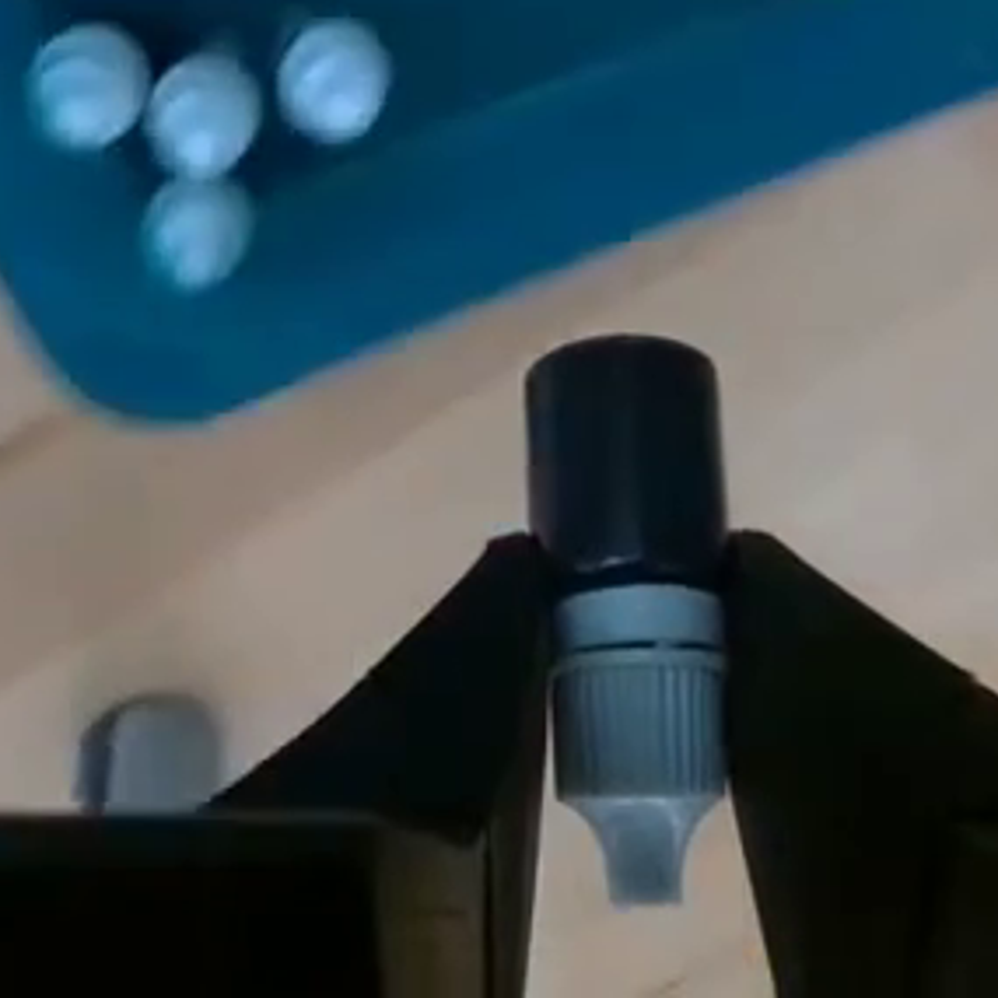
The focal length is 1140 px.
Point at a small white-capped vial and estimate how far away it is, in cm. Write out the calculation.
Location: (85, 71)
Endpoints: (89, 26), (89, 152)
Span in the image = 152 - 26 = 126 px
Actual span ≈ 2.0 cm
Distance from the camera = focal length * actual span / span in the image = 1140 * 2.0 / 126 = 18.1 cm
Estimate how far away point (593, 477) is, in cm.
10.2
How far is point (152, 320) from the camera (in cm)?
18.8
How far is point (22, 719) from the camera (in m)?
0.278
